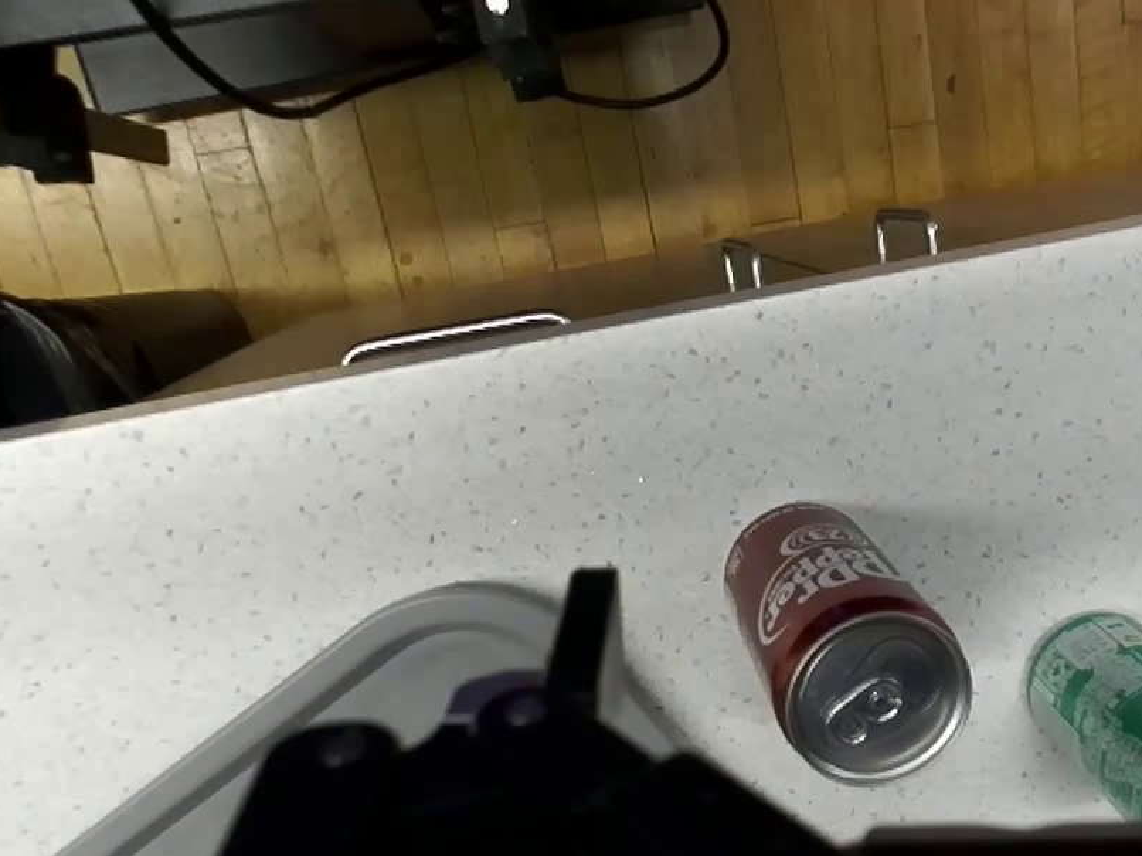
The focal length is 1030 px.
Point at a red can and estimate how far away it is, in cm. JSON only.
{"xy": [856, 649], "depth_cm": 28.7}
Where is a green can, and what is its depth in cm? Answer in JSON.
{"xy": [1114, 713], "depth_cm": 35.2}
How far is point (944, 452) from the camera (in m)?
0.385
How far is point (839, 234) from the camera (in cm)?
104.3
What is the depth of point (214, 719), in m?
0.371
